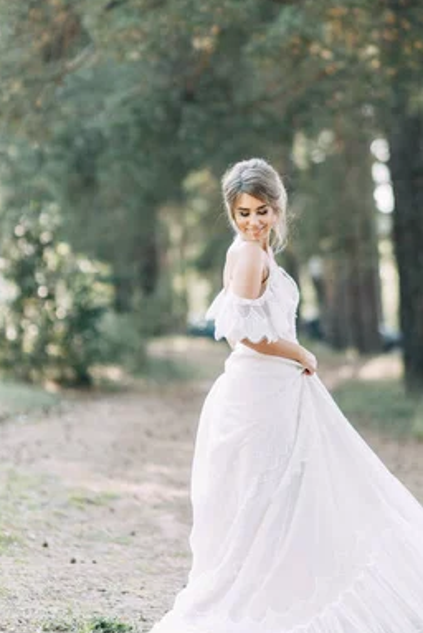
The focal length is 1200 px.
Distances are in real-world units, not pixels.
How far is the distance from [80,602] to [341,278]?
2777cm

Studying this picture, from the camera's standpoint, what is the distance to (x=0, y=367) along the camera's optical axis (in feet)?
63.2

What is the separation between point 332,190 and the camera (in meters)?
25.2

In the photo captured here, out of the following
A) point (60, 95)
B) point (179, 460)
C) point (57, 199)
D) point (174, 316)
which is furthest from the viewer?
point (174, 316)

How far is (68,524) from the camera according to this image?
936cm

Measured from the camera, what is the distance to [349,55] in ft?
48.8

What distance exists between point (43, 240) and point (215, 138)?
3275mm

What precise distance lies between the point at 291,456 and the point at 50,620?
169cm

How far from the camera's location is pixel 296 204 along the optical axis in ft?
83.7

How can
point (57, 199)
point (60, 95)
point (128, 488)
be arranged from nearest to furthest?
point (128, 488)
point (60, 95)
point (57, 199)

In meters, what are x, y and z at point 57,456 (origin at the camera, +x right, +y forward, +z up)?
(-1.58, 12.30, -1.43)

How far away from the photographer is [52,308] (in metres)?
19.6

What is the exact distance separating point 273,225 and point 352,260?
22.4 metres

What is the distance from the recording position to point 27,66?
42.7 feet

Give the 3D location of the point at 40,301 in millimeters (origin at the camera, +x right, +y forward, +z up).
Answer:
(-2794, 19575, 245)

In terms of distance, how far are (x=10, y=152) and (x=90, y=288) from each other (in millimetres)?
2706

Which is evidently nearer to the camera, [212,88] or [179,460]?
[179,460]

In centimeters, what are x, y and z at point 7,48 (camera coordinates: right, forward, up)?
(-219, 1273, 287)

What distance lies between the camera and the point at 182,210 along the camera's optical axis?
88.7 feet

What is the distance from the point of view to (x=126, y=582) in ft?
25.3

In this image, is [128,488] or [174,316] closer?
[128,488]

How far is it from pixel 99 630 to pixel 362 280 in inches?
957

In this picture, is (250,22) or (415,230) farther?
(415,230)
